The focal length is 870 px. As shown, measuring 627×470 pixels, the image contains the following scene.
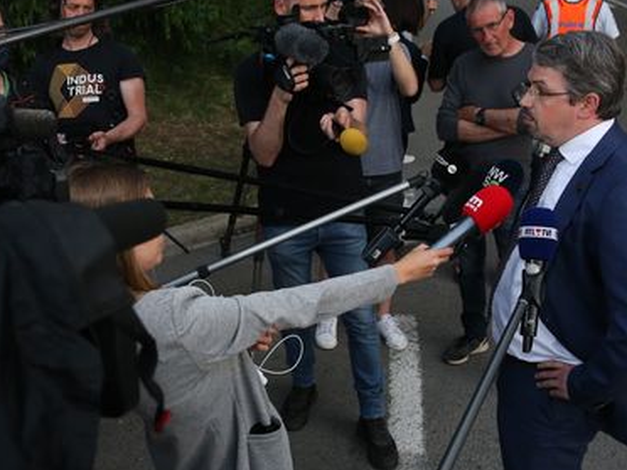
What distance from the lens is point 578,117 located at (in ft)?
8.13

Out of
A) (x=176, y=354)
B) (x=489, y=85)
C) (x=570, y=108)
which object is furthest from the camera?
(x=489, y=85)

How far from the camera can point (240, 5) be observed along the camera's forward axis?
11.9 m

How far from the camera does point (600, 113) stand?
2.48m

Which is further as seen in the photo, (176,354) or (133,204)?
(176,354)

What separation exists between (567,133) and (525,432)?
89 centimetres

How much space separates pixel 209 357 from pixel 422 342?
10.2 ft

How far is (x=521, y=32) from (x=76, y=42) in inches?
99.1

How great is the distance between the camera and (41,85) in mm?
4958

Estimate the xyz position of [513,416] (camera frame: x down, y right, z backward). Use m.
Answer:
(0.56, 0.61, -2.68)

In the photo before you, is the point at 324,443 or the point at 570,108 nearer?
the point at 570,108

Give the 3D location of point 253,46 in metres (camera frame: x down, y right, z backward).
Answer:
(-2.52, -0.80, -11.84)

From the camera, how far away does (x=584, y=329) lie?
249 centimetres

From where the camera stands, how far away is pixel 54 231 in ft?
3.35

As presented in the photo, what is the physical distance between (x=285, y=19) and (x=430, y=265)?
1421 mm

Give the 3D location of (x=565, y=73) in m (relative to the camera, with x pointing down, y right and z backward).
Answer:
(-0.45, 0.70, -2.49)

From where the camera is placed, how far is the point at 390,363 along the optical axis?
4.83m

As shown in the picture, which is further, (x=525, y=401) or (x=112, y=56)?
(x=112, y=56)

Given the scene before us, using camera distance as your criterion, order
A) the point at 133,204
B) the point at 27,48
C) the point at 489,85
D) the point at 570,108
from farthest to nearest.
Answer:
1. the point at 27,48
2. the point at 489,85
3. the point at 570,108
4. the point at 133,204

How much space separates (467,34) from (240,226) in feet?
7.78

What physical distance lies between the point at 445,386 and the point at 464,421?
106 inches

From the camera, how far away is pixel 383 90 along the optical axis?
4.67 metres

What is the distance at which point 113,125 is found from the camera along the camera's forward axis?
5.01 m
